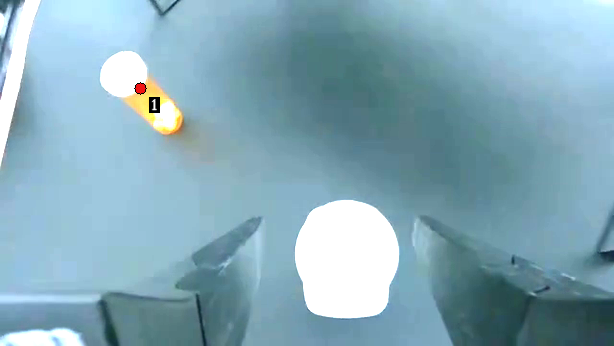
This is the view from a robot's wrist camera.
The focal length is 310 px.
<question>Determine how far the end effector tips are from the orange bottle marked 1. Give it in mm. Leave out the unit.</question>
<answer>162</answer>
